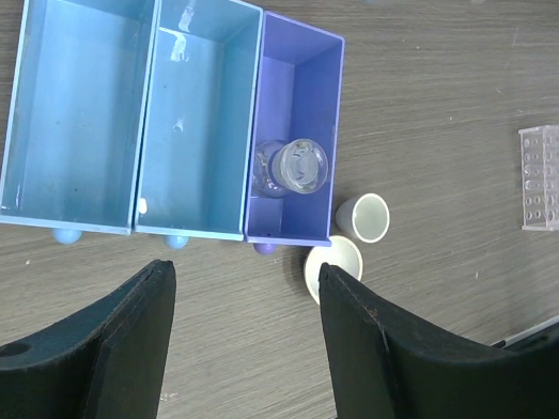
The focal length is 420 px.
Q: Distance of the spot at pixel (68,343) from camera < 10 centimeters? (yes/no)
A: Yes
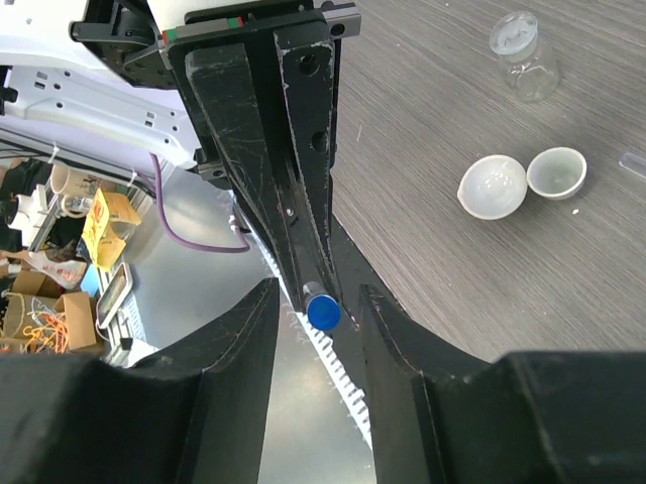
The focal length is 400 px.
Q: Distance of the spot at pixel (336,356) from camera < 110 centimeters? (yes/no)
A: Yes
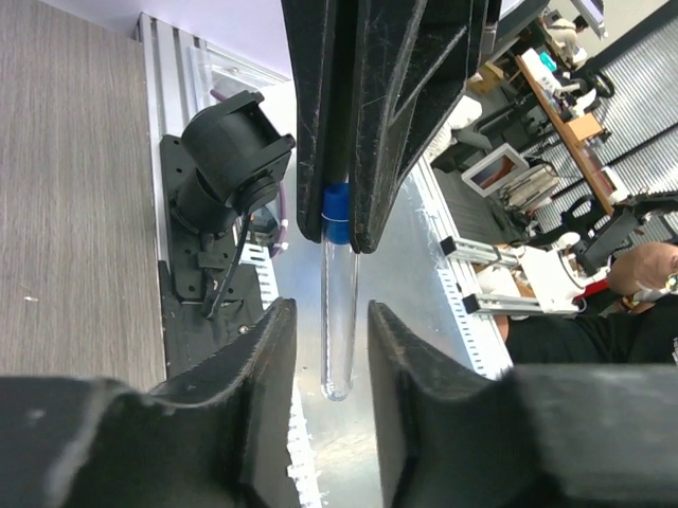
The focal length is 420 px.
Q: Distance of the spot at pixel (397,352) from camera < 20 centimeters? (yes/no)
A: Yes
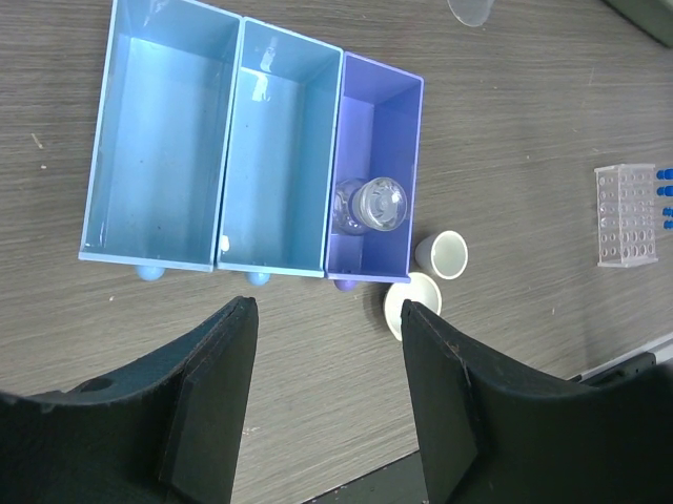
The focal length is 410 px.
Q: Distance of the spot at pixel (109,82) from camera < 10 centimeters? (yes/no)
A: No
